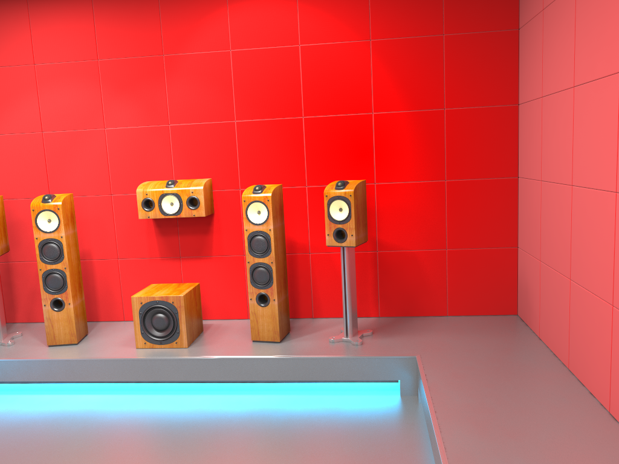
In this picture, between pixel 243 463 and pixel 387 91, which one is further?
pixel 387 91

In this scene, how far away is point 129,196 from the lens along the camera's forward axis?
13.4 feet

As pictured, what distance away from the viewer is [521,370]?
294cm

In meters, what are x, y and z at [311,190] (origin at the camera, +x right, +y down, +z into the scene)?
(0.02, -0.30, 3.93)

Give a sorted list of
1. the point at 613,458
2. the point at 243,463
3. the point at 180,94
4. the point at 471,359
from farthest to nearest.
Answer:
the point at 180,94, the point at 471,359, the point at 243,463, the point at 613,458

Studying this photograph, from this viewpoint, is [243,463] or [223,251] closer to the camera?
[243,463]

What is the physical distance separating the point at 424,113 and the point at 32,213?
108 inches

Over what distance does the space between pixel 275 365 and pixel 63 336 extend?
1.54 metres

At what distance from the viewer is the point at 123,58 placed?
3.94 metres

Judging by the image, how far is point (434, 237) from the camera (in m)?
3.88

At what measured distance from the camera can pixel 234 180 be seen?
398 cm

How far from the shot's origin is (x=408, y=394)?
325 cm

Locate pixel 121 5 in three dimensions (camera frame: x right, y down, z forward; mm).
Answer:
(-1363, -1643, 3881)

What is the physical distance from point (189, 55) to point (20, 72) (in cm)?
132

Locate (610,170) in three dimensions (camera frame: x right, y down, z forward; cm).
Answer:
(131, -27, 233)

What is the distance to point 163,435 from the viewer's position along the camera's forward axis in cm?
292

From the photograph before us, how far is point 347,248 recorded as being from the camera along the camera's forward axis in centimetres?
345

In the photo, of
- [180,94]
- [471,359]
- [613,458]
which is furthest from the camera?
[180,94]

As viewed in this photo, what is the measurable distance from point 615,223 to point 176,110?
116 inches

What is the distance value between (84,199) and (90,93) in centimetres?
80

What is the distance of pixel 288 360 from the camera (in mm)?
3303

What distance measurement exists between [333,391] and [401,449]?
30.3 inches

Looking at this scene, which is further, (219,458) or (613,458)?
(219,458)
